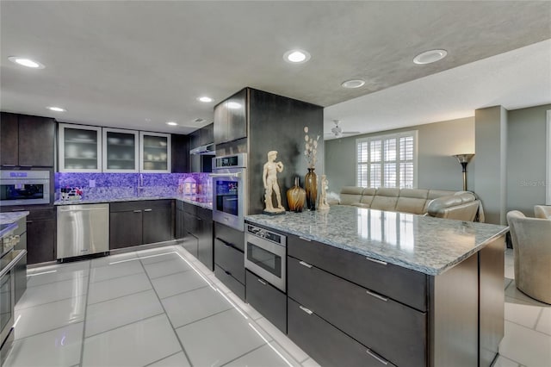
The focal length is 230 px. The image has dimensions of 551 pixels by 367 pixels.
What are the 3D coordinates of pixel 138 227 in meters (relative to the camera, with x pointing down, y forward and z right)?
(0.81, 4.28, -2.51)

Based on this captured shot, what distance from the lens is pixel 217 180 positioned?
299 cm

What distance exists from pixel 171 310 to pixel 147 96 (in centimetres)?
239

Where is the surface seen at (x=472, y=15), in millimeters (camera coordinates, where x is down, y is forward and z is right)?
(-991, 1379, 1158)

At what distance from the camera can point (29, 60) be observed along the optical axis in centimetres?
190

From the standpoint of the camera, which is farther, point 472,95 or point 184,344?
point 472,95

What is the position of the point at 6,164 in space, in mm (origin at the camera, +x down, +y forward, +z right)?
(-268, 3395, -3899)

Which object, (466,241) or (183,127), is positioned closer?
(466,241)

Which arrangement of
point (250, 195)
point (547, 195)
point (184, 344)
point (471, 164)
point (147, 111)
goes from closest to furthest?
point (184, 344) < point (250, 195) < point (147, 111) < point (547, 195) < point (471, 164)

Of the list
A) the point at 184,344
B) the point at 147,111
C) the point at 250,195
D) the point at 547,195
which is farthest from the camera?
the point at 547,195

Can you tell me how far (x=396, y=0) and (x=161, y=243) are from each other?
15.9 feet

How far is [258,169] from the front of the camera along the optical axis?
8.40 ft

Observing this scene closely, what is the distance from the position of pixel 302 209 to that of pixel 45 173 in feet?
13.1

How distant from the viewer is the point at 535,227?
8.06 ft

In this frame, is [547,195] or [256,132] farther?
[547,195]

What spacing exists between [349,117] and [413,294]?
4455 millimetres

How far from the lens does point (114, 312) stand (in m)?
2.34

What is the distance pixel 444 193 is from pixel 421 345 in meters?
5.18

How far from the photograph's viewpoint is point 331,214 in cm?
246

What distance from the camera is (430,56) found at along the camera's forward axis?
6.04ft

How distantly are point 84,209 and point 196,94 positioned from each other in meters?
2.89

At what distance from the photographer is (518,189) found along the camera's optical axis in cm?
438

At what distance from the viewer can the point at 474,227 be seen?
71.4 inches
